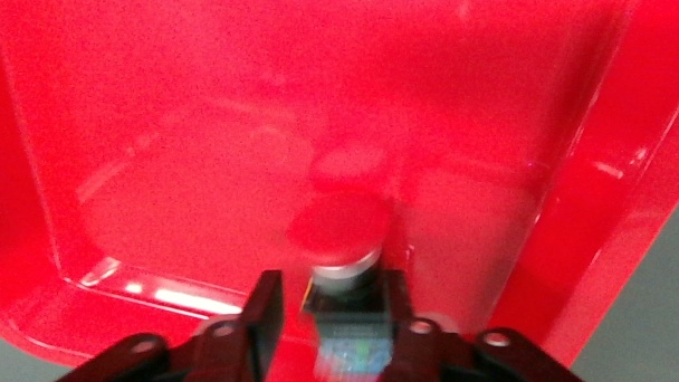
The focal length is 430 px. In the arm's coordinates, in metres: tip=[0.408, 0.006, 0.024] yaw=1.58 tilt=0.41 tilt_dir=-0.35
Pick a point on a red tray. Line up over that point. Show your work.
Red tray: pixel (477, 53)
Where the gripper would land: (333, 313)
Error right in the image: about 0.046 m
Error up in the image: about 0.094 m
Image right, in the arm's axes = (cos(yaw), sin(yaw)) = (cos(1.58), sin(1.58)) = (-0.009, 1.000)
Image up, in the arm's axes = (-sin(yaw), cos(yaw)) = (-1.000, -0.009)
Move = error right * image right + error up * image up = 0.046 * (-0.009, 1.000) + 0.094 * (-1.000, -0.009) = (-0.094, 0.045) m
Goal = tip + move = (0.408, 0.006) + (-0.094, 0.045) = (0.314, 0.051) m
Distance to move = sqrt((-0.094)^2 + 0.045^2) = 0.104 m
Already lined up (within 0.02 m)? 0.104 >= 0.02, so no
